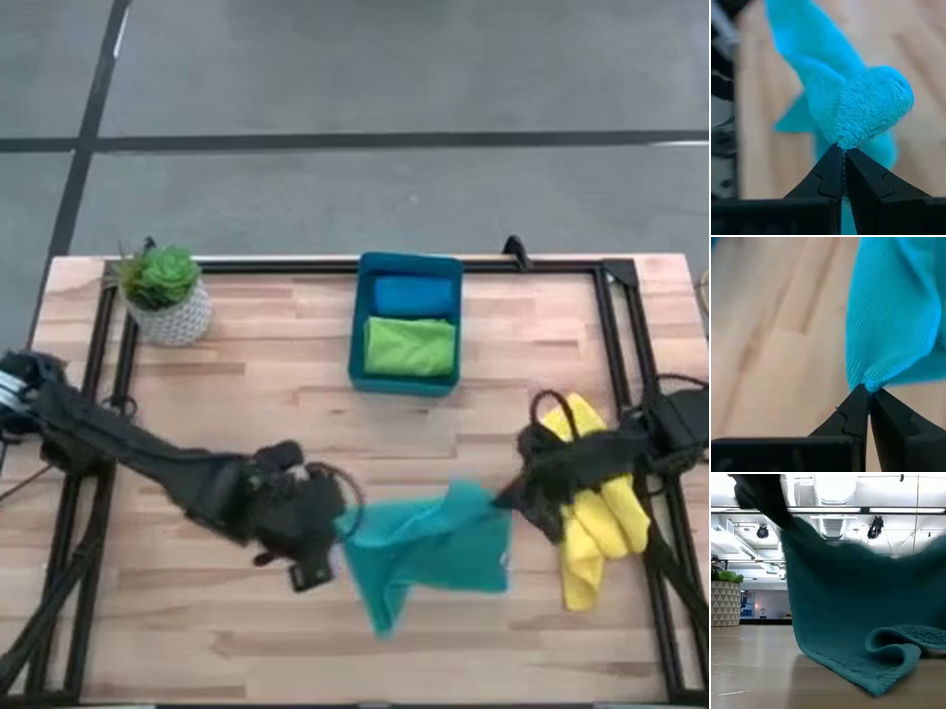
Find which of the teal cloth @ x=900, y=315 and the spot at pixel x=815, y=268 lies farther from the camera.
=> That's the spot at pixel x=815, y=268.
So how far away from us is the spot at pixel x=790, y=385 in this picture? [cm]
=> Somewhere near 24.6 cm.
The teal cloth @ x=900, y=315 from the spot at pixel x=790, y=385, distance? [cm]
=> Best guess: 15.2 cm.
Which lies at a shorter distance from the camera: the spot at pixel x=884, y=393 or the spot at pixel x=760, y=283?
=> Looks like the spot at pixel x=884, y=393.
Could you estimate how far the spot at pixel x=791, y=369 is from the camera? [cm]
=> Depth: 25.0 cm.
